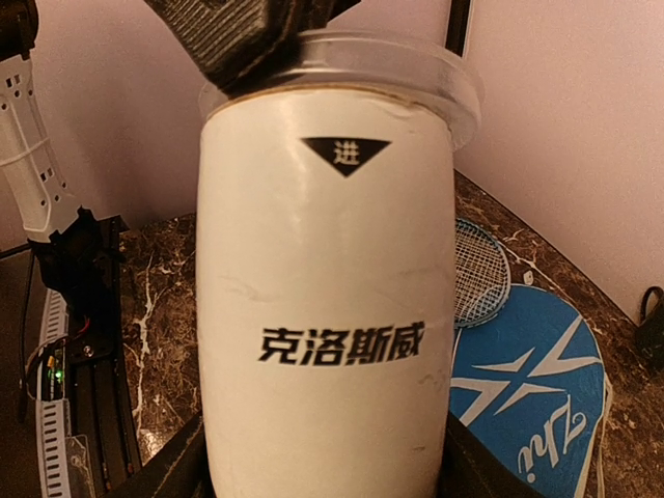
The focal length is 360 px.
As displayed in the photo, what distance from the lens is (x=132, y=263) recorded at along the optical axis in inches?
19.63

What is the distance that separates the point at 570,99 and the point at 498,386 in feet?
1.61

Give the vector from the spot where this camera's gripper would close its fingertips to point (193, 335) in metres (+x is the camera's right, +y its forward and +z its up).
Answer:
(-0.158, 0.315, -0.053)

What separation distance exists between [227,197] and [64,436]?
409 millimetres

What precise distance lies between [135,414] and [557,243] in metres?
0.73

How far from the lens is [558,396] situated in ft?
1.08

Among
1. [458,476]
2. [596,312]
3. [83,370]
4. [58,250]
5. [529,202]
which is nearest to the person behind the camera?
[458,476]

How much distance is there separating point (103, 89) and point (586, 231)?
844mm

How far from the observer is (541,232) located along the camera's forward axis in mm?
614

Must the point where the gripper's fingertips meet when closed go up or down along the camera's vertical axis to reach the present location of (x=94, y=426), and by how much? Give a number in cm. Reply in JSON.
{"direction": "down", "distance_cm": 14.1}

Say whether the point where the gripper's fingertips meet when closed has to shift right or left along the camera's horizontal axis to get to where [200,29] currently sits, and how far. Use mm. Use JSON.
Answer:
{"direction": "left", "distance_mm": 22}

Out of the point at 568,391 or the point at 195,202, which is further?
the point at 195,202

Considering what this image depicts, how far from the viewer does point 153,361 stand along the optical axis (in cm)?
37.6

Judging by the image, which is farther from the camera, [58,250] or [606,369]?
[606,369]

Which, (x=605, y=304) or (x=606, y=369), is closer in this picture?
(x=606, y=369)

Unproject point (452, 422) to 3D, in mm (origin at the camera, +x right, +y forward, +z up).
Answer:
(34, 82, -46)

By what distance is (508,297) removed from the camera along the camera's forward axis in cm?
45.3

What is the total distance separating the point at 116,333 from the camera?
39.8 centimetres

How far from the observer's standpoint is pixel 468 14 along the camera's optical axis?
604mm

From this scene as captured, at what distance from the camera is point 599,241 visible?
493 mm

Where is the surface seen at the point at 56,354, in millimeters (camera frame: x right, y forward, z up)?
(-344, 358, -135)

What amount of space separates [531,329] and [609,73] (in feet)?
1.41

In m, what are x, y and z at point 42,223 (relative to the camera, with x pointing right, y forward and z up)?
(-0.294, 0.292, 0.028)

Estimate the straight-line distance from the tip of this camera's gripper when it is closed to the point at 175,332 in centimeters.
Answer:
37.0

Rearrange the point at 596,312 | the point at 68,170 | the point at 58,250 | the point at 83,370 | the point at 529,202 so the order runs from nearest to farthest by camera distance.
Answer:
1. the point at 58,250
2. the point at 83,370
3. the point at 596,312
4. the point at 68,170
5. the point at 529,202

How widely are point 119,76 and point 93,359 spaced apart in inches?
16.13

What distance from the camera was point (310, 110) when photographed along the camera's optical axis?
5.2 cm
